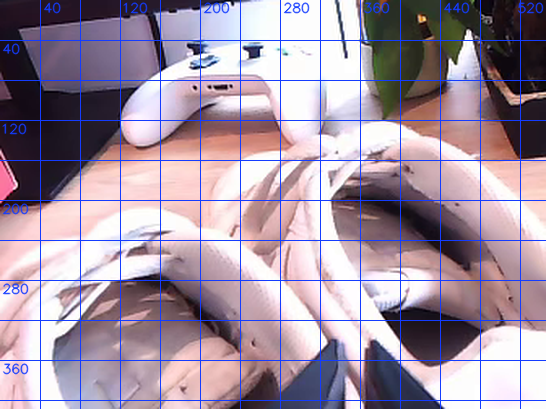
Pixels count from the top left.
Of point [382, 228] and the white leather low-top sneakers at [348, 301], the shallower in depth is the white leather low-top sneakers at [348, 301].
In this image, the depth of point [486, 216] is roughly 248 mm.
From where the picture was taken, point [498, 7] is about 463 mm away.
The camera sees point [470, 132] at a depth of 476 mm.
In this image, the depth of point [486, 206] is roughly 248 mm.
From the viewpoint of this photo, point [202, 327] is 245 mm away.
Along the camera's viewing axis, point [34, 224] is 493 mm out.
